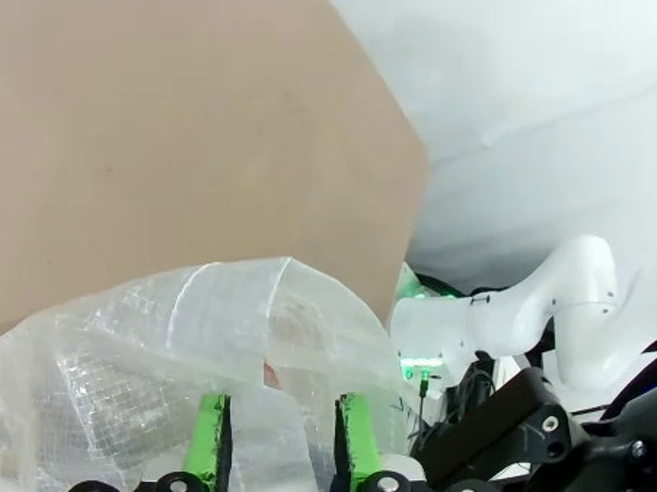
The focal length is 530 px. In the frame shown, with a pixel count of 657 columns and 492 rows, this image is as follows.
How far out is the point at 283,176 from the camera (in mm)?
549

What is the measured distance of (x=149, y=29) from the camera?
1.450 feet

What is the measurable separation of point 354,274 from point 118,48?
356mm

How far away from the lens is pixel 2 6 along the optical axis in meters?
0.32

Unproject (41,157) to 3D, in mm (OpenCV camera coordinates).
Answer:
(-203, -65, 335)

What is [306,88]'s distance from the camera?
2.024ft

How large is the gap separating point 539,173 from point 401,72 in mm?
522

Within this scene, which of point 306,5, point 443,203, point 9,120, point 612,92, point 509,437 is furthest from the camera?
point 443,203

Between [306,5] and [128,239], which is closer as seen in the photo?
[128,239]

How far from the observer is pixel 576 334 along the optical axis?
729 millimetres

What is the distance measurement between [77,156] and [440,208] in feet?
4.65

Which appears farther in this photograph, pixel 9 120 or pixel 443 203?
pixel 443 203

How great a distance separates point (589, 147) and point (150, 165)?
1297 millimetres

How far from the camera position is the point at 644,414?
0.15 m

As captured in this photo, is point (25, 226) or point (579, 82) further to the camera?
point (579, 82)

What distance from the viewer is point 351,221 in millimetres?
631

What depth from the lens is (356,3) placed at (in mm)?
1145

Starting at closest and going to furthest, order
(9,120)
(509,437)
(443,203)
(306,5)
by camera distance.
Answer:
(509,437)
(9,120)
(306,5)
(443,203)

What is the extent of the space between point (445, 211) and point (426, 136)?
1.054 feet

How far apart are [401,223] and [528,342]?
28.2 cm

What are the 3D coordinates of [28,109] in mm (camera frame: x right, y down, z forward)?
(-214, -102, 331)

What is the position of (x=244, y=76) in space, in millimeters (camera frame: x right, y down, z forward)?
(-87, -180, 535)

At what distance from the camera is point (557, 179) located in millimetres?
1466
